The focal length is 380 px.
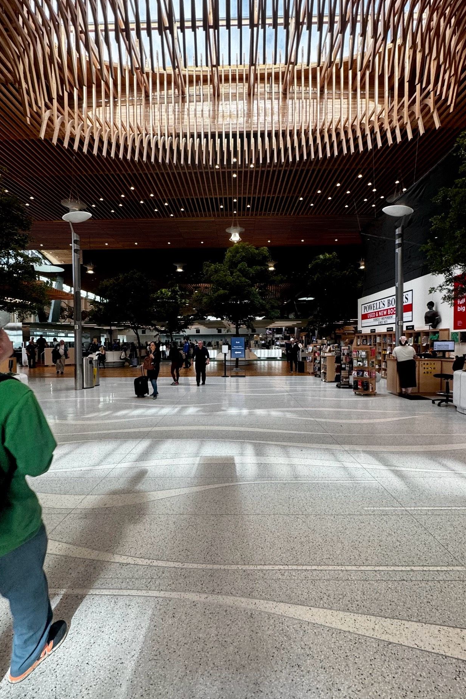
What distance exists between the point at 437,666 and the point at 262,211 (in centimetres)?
1792

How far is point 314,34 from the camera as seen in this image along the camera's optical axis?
16.6 feet

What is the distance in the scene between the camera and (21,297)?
37.6 ft

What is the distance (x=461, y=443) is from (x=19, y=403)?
5.68 meters

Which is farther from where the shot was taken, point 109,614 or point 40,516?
point 109,614

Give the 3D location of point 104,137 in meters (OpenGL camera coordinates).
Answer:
(-1.32, 2.17, -3.94)

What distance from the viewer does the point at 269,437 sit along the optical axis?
18.9ft

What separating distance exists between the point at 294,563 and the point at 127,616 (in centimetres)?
105

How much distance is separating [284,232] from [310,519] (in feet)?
66.1

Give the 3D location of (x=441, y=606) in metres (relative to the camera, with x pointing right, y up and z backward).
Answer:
(1.11, -1.37, -1.94)

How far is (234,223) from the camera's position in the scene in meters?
19.3

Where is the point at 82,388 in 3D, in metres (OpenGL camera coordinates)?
(-4.85, -1.29, -12.23)

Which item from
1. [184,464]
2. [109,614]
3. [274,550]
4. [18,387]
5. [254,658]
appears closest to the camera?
[18,387]

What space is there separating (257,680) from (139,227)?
826 inches

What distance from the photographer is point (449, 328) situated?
11784 mm

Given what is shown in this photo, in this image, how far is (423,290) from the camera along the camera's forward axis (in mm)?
13286

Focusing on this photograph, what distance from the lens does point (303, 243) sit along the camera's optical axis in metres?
24.0

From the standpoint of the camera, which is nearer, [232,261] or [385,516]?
[385,516]

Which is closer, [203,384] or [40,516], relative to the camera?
[40,516]

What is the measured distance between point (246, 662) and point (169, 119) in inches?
206

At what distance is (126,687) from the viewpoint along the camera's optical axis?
4.92 ft

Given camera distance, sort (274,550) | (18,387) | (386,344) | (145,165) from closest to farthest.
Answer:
1. (18,387)
2. (274,550)
3. (145,165)
4. (386,344)

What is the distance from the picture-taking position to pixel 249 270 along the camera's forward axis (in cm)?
1858
